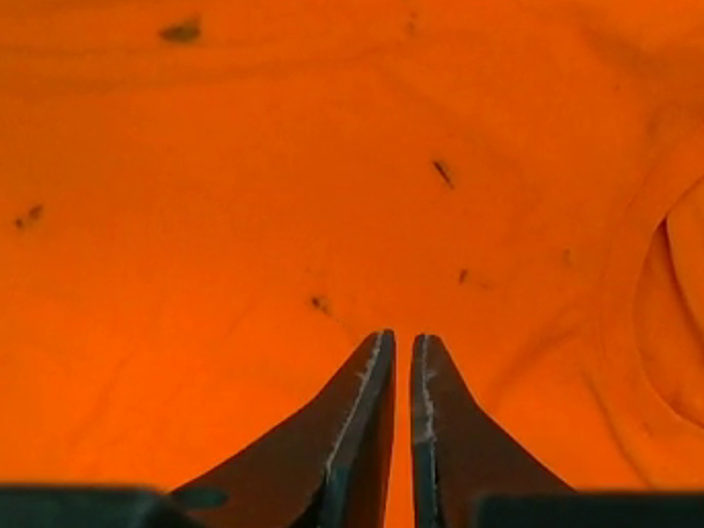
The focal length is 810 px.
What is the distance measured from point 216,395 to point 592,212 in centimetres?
18.4

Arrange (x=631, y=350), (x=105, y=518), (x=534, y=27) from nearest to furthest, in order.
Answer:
(x=105, y=518), (x=631, y=350), (x=534, y=27)

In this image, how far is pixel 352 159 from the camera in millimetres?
367

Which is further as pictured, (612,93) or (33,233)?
(33,233)

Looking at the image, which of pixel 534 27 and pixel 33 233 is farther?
pixel 33 233

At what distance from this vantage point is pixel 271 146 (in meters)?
0.376

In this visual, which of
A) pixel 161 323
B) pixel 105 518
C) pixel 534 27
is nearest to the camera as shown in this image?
pixel 105 518

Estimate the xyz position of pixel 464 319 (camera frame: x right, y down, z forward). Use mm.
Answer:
(49, 24, 344)

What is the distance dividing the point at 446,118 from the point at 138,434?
199 mm

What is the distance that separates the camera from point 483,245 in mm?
347

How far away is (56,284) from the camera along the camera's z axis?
0.393m

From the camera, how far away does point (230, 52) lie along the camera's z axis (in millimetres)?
387

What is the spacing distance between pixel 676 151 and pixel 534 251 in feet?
0.241

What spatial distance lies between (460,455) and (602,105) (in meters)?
0.284

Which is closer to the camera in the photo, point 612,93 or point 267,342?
point 612,93

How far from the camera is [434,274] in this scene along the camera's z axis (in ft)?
1.149

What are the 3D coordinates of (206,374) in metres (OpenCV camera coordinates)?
(-0.065, 0.050, 0.369)

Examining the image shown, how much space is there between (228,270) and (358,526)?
12.38 inches

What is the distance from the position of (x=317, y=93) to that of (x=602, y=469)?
20.8 centimetres

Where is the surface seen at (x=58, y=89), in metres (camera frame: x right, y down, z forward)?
(-0.142, -0.085, 0.406)

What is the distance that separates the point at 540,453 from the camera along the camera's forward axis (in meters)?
0.329

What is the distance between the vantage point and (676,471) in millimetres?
311

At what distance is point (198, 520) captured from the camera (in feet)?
0.114
